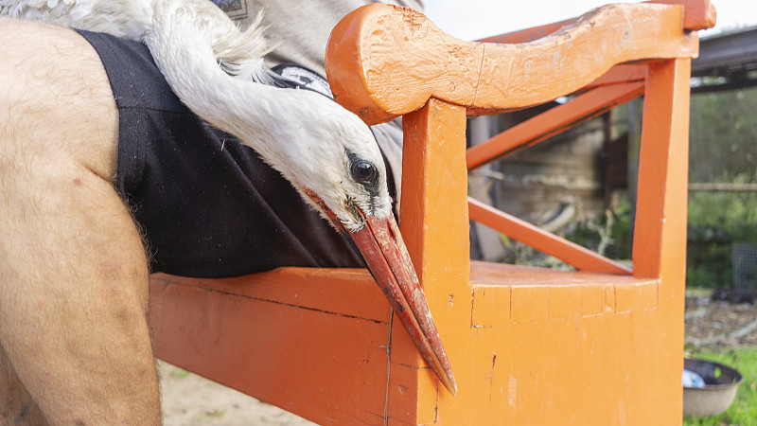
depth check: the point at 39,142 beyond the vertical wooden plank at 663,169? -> No.
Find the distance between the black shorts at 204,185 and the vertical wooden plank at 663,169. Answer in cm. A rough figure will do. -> 51
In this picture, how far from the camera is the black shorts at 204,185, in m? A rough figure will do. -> 0.80
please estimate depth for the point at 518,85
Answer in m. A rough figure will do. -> 0.76
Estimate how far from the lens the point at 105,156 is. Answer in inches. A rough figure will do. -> 29
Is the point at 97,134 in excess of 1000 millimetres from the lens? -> No.
